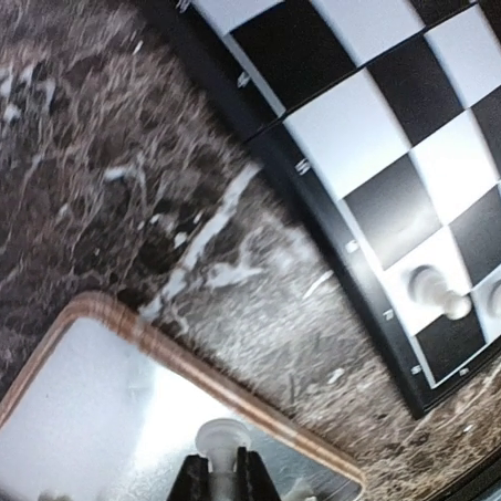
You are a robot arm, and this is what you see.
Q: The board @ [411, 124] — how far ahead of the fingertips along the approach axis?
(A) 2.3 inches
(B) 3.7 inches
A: A
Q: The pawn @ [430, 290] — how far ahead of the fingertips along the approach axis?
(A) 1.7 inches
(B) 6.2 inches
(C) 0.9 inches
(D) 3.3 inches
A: A
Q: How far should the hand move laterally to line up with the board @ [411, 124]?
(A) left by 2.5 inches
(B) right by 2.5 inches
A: B
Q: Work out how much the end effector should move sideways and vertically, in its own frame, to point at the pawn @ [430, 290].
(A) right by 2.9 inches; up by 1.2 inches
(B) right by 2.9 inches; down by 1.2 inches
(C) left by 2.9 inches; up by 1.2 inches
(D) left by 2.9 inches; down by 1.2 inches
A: A
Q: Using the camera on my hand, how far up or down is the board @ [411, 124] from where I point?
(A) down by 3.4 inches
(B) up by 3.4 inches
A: B
